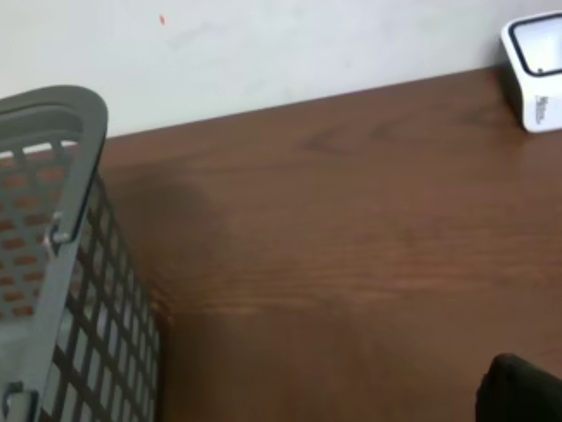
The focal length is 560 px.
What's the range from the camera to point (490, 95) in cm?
74.6
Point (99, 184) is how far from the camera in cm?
40.3
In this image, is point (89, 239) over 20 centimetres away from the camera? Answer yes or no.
Yes.
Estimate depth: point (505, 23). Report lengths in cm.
74.8
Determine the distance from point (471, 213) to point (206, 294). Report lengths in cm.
29.2
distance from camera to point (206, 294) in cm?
60.3
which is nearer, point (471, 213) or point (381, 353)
point (381, 353)
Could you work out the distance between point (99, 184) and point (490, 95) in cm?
53.9
